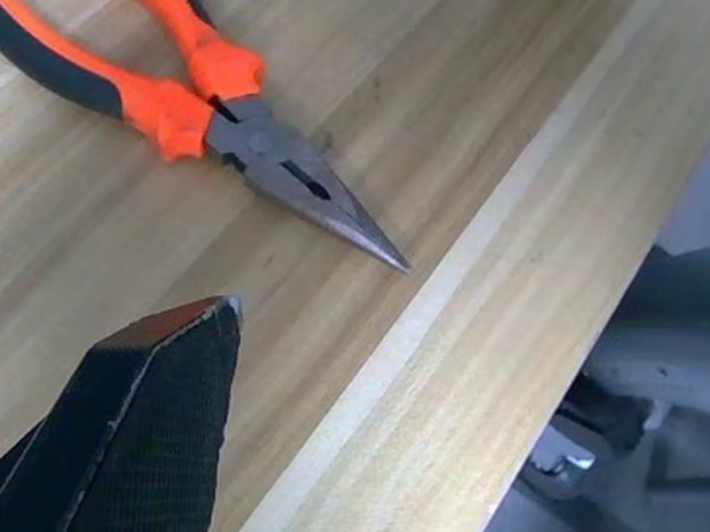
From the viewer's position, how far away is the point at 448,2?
0.28m

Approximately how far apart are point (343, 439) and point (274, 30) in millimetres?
140

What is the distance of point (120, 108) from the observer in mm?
234

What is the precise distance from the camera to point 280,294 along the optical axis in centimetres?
23.3

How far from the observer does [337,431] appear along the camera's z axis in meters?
0.22

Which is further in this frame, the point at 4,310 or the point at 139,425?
the point at 4,310

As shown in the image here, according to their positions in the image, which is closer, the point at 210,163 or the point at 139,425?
the point at 139,425

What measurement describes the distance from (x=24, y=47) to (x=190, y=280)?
86mm

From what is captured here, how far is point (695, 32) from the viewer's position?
30.2cm

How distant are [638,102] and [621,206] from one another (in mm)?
47

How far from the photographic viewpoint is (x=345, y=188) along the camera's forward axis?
24.0 centimetres

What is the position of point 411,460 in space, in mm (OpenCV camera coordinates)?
(17, 56, 223)

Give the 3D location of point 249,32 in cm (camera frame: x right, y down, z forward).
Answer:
(-3.6, -8.0, 26.3)

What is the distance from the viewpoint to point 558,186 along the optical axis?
0.867 feet

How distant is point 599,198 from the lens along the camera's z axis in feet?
0.87

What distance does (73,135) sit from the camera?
0.24 metres

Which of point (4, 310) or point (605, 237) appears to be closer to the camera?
point (4, 310)

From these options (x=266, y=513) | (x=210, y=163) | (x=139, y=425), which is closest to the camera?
(x=139, y=425)

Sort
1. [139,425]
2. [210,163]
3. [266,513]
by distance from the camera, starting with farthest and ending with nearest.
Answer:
[210,163] → [266,513] → [139,425]

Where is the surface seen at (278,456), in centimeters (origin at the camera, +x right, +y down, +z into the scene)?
(-2.1, 5.3, 21.7)

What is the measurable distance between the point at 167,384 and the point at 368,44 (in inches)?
8.35

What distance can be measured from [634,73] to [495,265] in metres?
0.10
